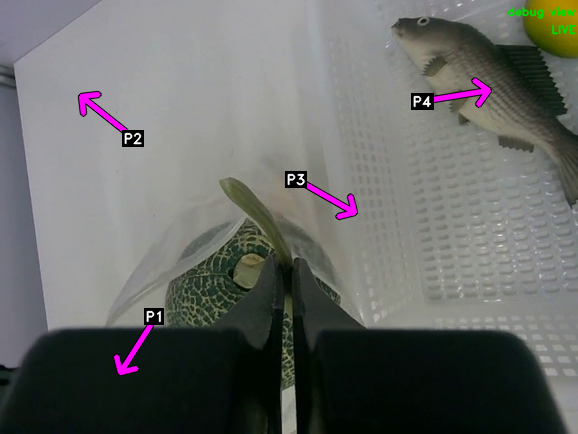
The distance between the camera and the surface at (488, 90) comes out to 287mm.
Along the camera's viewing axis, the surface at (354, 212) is 282mm out.
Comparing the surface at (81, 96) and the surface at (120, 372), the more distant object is the surface at (81, 96).
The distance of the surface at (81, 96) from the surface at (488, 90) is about 599mm.
